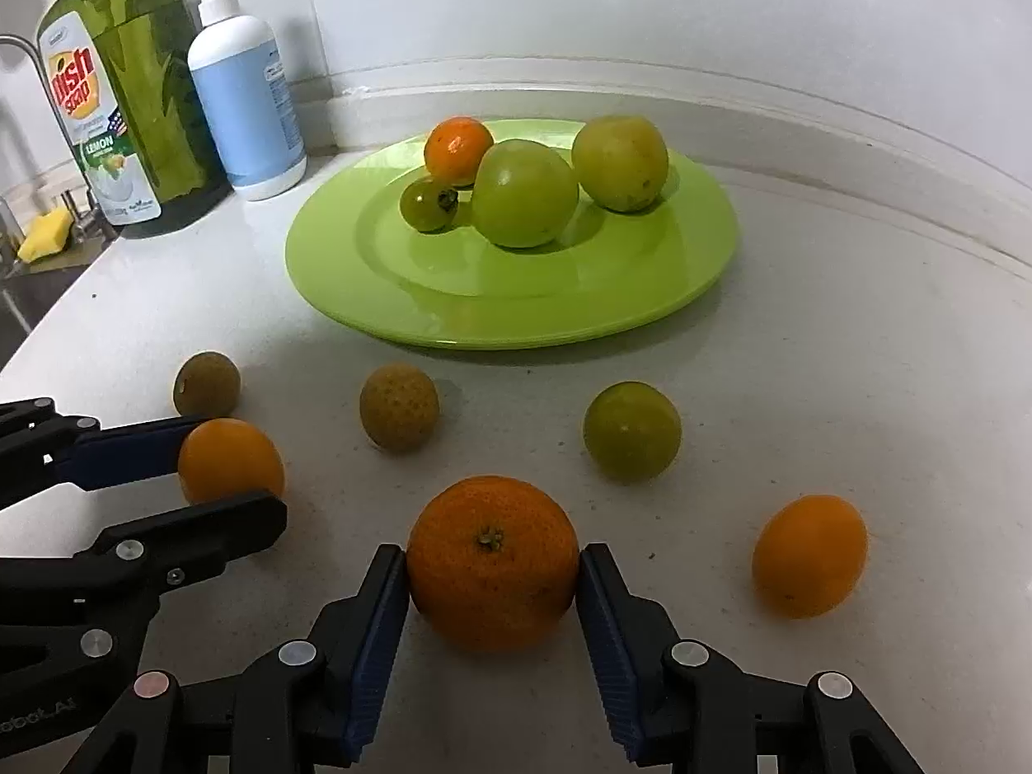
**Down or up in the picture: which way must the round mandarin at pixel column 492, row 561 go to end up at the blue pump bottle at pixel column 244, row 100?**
Up

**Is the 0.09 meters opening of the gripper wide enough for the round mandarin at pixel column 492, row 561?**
Yep

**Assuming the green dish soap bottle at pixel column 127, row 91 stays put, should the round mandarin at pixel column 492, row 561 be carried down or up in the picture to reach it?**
Up

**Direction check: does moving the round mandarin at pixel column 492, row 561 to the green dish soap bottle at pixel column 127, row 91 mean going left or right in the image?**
Left

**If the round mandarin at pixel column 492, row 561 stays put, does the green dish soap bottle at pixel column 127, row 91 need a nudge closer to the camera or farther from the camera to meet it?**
Closer

